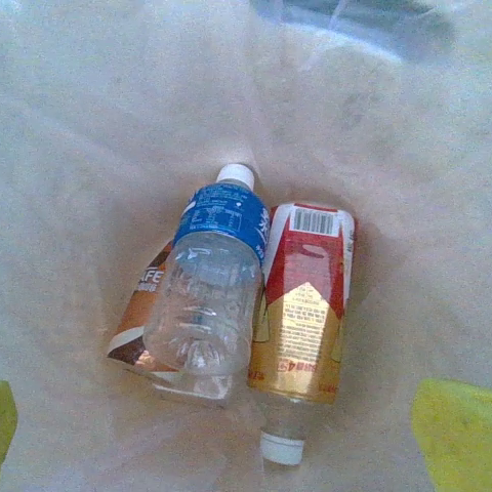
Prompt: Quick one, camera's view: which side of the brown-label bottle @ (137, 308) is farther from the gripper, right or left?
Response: Left.

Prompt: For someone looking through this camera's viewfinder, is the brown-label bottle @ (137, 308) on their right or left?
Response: Left.

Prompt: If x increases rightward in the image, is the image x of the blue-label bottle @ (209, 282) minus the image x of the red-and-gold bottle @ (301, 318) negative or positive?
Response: Negative.

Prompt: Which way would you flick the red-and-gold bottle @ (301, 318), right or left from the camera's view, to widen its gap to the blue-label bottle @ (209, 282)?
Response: Right.

